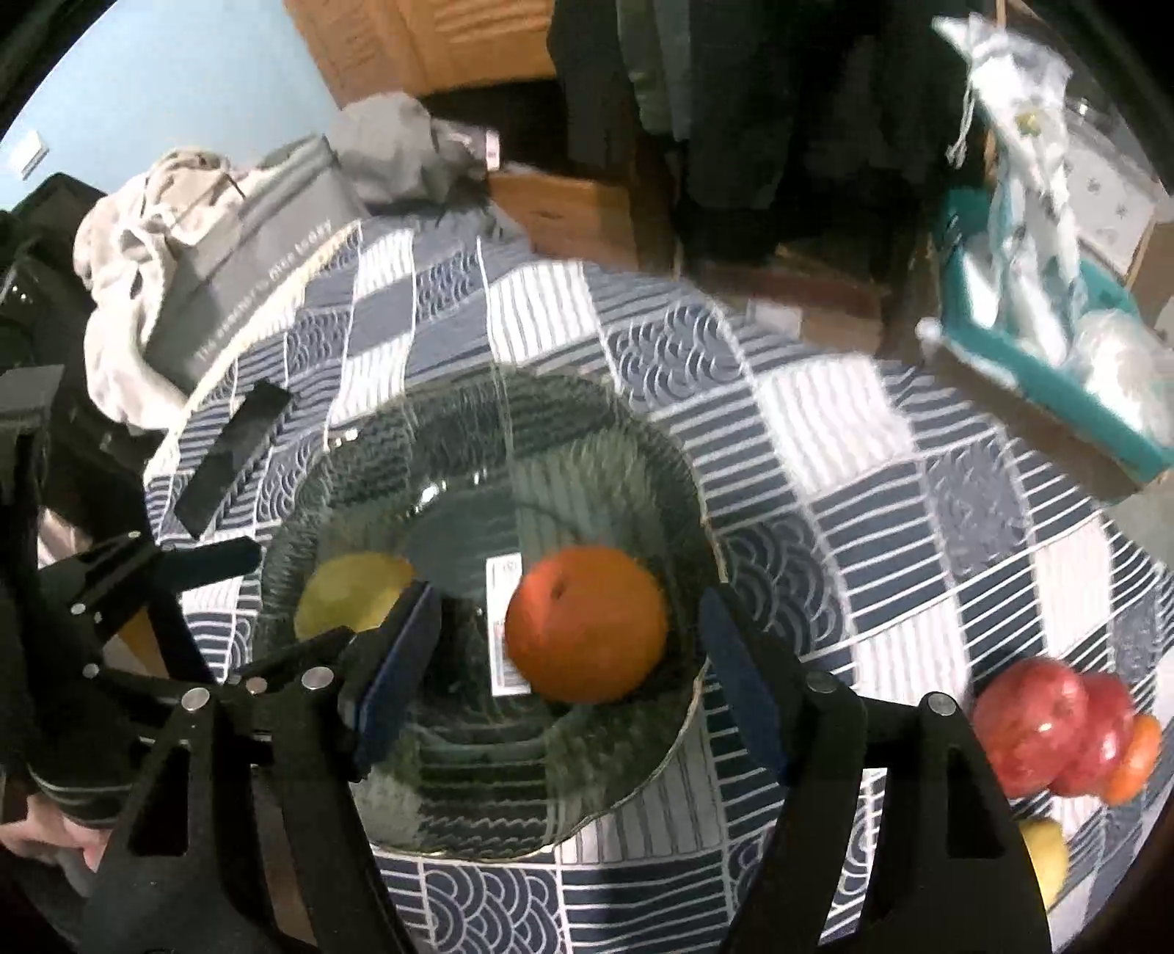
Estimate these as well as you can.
After mirroring the image horizontally, which of the two has the smaller x coordinate, the big orange at pixel x=588, y=614 or the yellow-green fruit at pixel x=352, y=591?
Answer: The big orange.
Is a right pan the correct fix for the yellow-green fruit at pixel x=352, y=591 being off-centre?
Answer: No.
